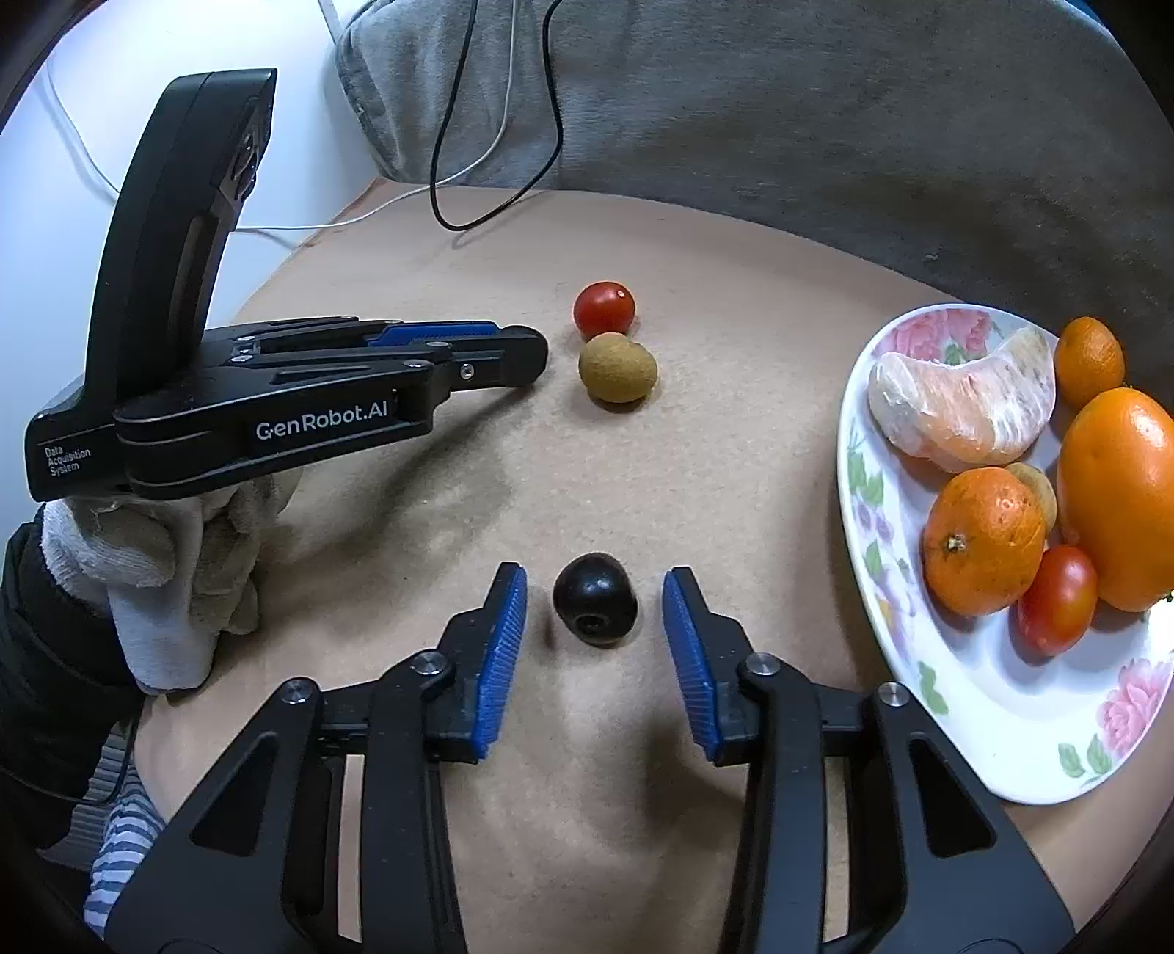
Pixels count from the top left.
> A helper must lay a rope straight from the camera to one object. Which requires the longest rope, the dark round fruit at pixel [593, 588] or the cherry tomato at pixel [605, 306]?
The cherry tomato
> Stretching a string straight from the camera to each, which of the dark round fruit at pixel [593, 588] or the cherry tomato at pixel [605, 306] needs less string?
The dark round fruit
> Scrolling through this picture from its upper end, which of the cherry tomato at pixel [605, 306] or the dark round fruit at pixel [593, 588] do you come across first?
The cherry tomato
